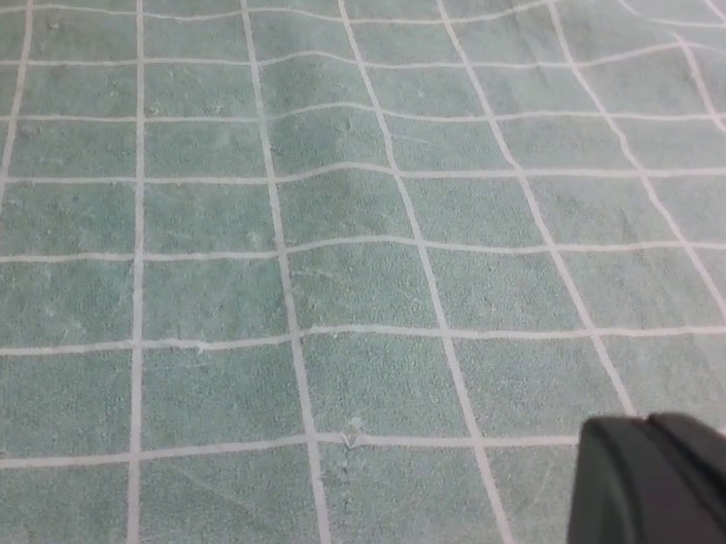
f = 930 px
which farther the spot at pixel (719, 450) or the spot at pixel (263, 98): The spot at pixel (263, 98)
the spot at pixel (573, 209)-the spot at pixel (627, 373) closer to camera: The spot at pixel (627, 373)
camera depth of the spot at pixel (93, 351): 27.5 cm
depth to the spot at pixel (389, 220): 33.8 cm
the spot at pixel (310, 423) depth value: 26.8 cm
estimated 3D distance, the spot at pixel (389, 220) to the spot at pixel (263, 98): 8.6 cm
